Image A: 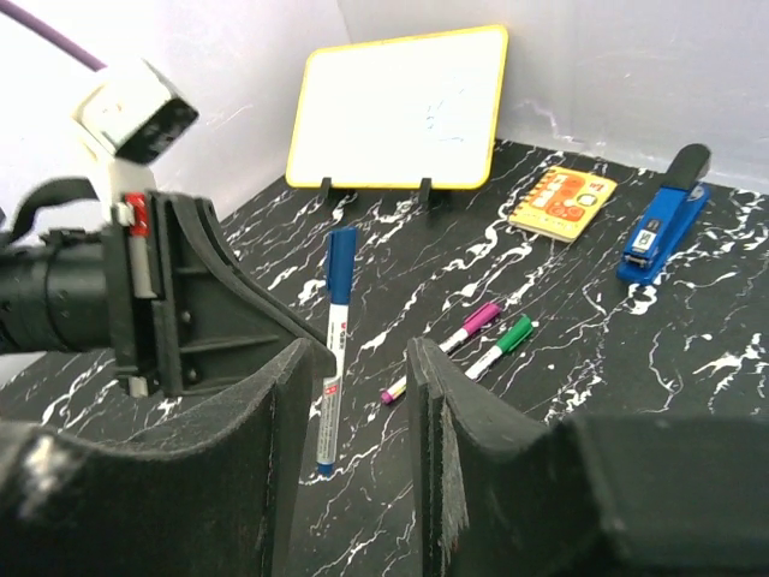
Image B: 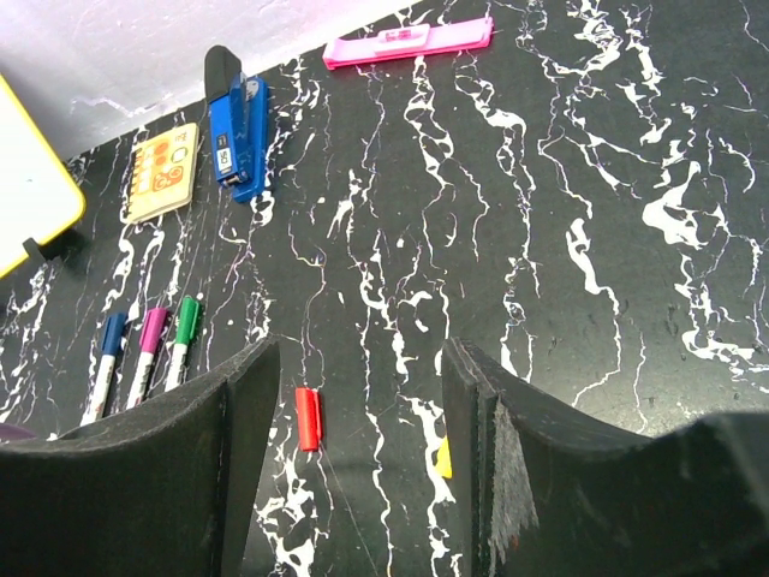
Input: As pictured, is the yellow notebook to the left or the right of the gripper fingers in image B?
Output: left
